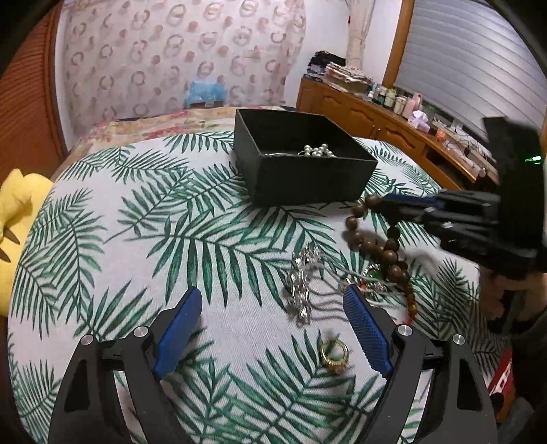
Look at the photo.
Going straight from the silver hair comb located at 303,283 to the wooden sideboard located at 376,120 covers 152 cm.
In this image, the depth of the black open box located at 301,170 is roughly 17 cm.
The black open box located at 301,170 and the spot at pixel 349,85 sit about 174 cm from each other.
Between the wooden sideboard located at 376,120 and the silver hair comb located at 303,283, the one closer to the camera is the silver hair comb.
